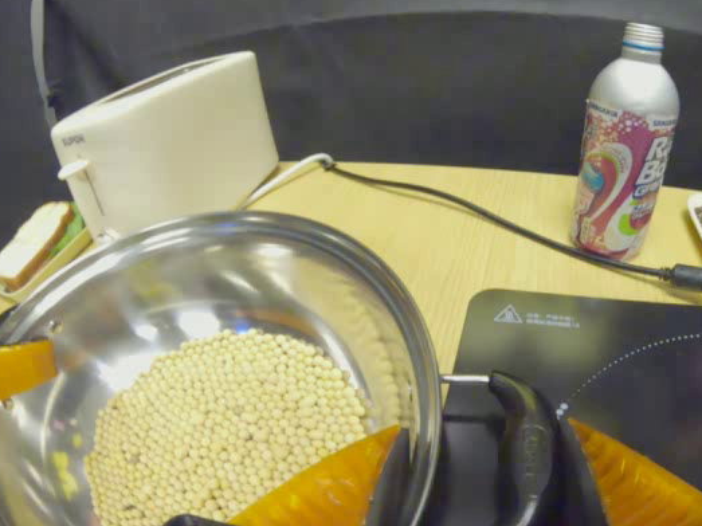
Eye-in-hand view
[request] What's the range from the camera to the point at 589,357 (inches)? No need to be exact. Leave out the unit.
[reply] 7
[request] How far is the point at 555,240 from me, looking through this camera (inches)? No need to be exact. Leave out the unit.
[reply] 13
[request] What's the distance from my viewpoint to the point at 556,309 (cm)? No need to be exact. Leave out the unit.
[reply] 21
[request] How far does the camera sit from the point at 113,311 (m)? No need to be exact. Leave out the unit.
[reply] 0.27
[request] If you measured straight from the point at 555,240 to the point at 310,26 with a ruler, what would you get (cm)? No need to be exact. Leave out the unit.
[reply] 44
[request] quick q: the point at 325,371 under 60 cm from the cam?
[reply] Yep.
